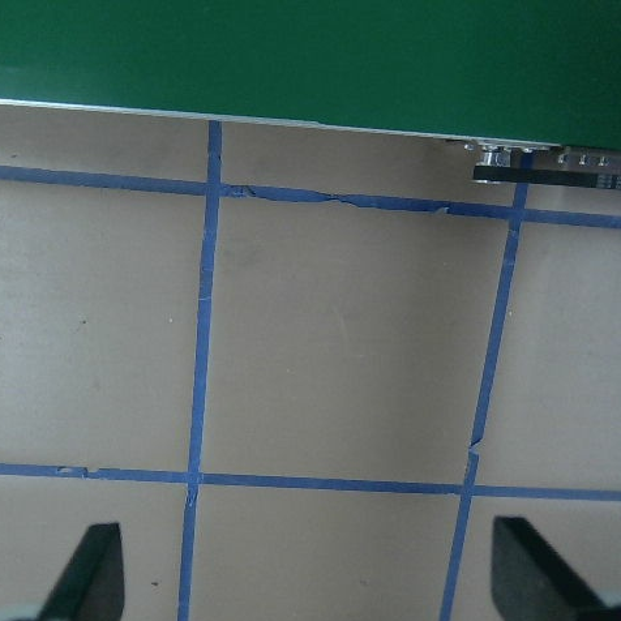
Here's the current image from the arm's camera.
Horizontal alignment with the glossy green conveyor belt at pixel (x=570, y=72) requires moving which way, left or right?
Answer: Right.
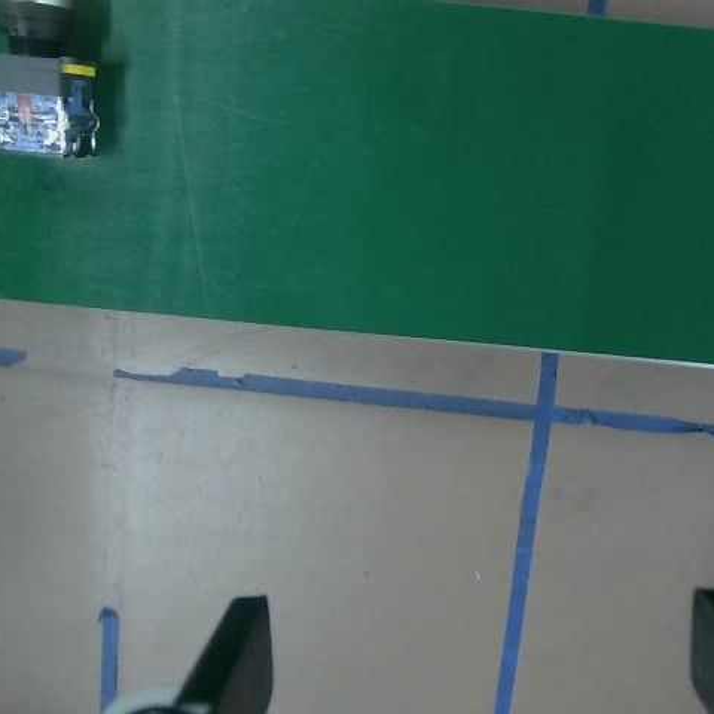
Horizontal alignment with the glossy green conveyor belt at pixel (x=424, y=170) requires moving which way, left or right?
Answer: Left.
